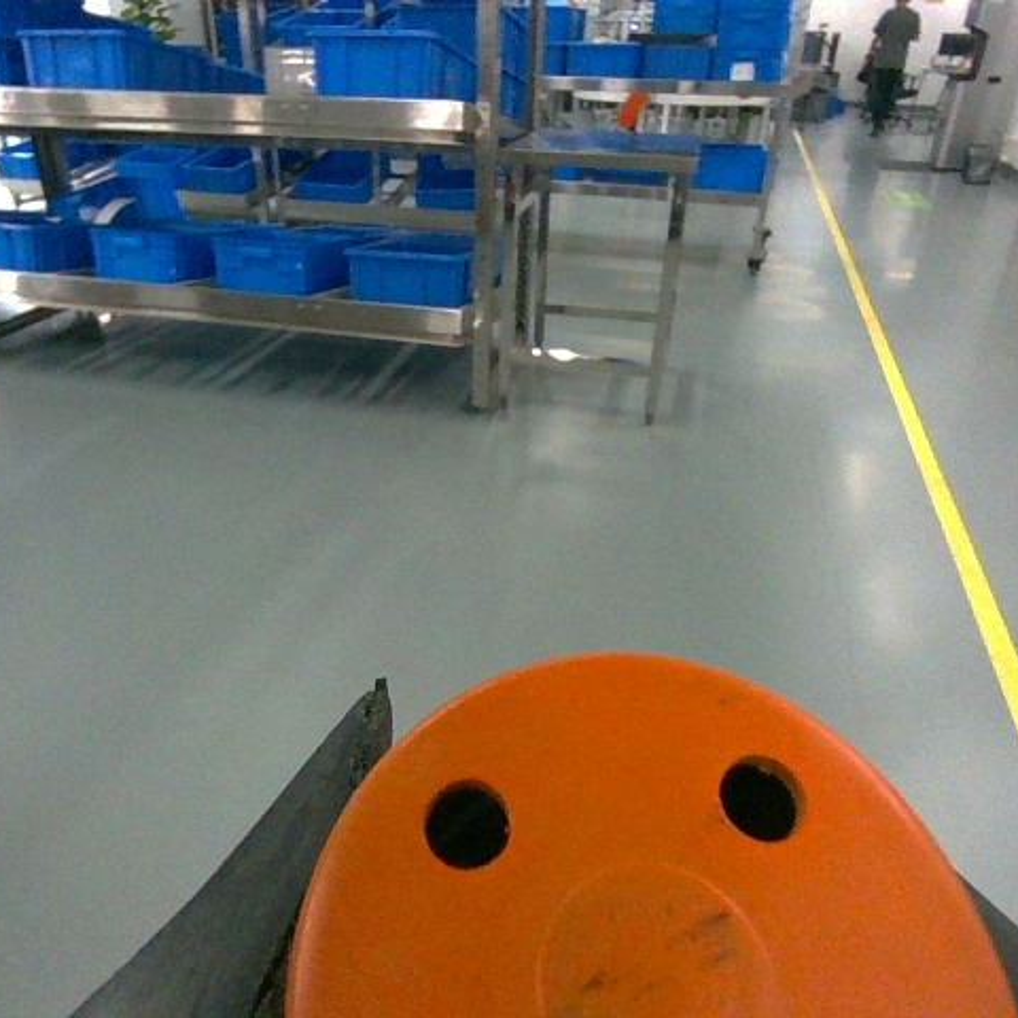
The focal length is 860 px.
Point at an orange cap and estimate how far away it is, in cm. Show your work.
Pixel: (652, 862)
Edge pixels: (331, 835), (932, 835)
Size in pixels = 932 − 331 = 601 px
Real size ≈ 5.3 cm
Distance from the camera = focal length × real size ÷ size in pixels = 860 × 5.3 ÷ 601 = 7.6 cm
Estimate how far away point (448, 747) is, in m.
0.074
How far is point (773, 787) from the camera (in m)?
0.073
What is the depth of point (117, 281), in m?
2.712
